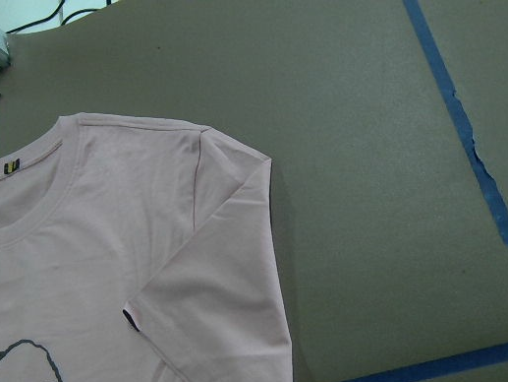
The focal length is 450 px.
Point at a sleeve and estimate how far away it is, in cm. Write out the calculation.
Position in the image: (208, 312)
Edge pixels: (132, 318), (281, 297)
Size in the image = sqrt((281 - 132)^2 + (318 - 297)^2) = 150 px
Physical size: about 11.4 cm
Depth = focal length * physical size / size in the image = 450 * 11.4 / 150 = 34.2 cm
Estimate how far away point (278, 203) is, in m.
0.340
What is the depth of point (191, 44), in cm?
41.1
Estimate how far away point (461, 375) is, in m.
0.272
